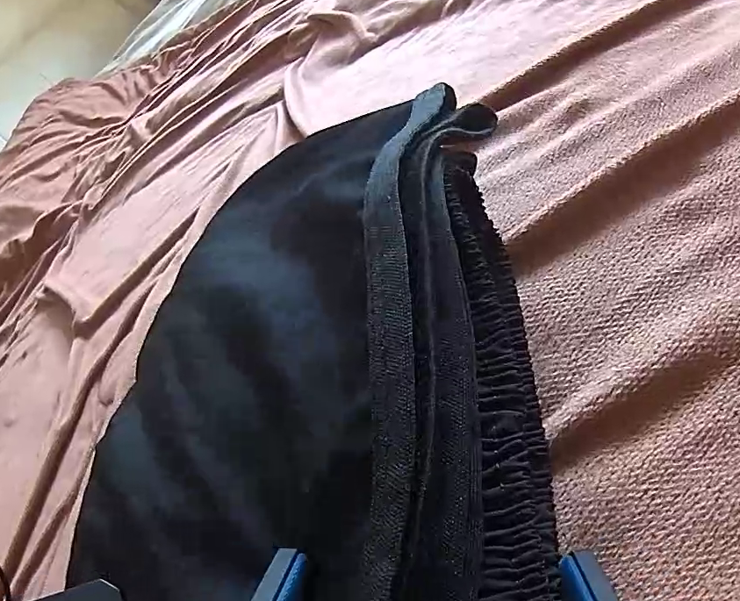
Input: Find the gathered elastic waistband. Give the pixel, then the depth in cm. Answer 'unknown' if you can't see it.
Output: column 516, row 447, 11.4 centimeters
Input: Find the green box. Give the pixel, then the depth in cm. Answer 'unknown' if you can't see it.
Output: unknown
